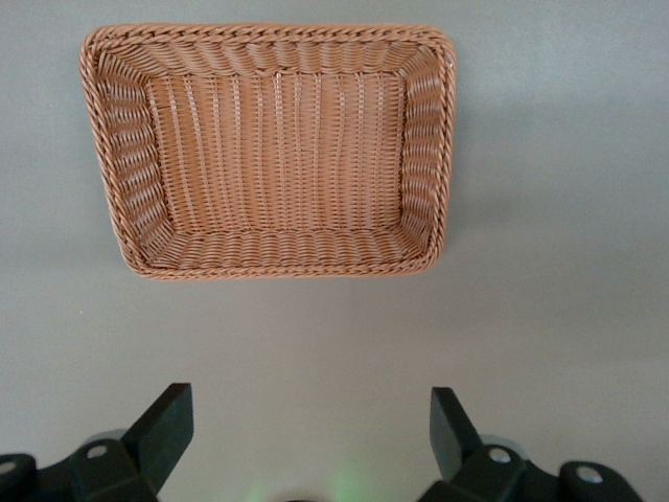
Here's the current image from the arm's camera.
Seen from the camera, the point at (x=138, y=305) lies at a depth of 51.6 cm.
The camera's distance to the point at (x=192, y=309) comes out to 52.1 cm.
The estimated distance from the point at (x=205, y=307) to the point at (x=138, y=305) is 8.4 cm.
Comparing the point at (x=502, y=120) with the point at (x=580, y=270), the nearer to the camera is the point at (x=502, y=120).
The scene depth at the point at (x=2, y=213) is 46.4 cm.
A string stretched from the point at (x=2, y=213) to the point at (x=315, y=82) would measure 39.0 cm.
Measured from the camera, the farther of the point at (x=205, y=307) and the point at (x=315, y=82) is the point at (x=205, y=307).
